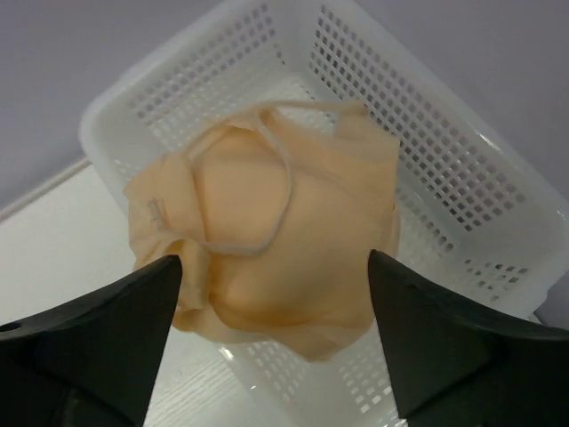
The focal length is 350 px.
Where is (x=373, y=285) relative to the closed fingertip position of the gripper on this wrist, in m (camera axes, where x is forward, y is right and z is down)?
(-0.005, 0.041, 0.009)

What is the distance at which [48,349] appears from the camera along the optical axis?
67 mm

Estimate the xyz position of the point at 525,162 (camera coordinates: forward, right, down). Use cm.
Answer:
(26.4, 18.2, -4.1)

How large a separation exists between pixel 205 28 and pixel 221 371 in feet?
1.084

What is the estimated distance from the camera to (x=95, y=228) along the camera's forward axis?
0.401 metres

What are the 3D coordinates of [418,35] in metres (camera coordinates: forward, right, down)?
(0.290, 0.110, -0.151)

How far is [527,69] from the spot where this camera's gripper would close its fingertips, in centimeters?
20.8

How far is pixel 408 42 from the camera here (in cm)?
30.6

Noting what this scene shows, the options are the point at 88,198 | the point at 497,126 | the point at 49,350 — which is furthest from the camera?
the point at 88,198

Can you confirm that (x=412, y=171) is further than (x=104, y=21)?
Yes

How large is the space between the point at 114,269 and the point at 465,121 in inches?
14.79

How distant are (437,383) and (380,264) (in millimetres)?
56

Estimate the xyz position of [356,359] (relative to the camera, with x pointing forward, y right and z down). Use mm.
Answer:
(342, 69, 140)

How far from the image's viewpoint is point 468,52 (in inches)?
10.03

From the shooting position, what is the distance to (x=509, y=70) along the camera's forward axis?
233 mm

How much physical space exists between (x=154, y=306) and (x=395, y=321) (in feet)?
0.267

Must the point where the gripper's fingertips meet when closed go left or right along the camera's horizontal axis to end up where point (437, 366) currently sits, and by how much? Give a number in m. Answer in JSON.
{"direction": "right", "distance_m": 0.041}

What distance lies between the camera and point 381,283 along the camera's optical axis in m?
0.132

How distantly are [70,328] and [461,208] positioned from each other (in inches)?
13.38

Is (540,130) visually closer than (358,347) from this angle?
Yes

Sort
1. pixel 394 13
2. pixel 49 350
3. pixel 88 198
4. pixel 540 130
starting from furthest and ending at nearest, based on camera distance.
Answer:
pixel 88 198, pixel 394 13, pixel 540 130, pixel 49 350

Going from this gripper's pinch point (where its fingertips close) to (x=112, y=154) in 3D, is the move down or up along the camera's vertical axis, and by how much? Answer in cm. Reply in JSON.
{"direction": "up", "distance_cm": 7.2}

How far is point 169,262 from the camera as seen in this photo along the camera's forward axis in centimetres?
13.4

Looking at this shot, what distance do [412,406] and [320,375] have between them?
26.1 centimetres

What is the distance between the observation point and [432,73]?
0.969 feet

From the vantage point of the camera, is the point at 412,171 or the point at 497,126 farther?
the point at 412,171

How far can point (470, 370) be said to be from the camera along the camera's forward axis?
2.69 inches
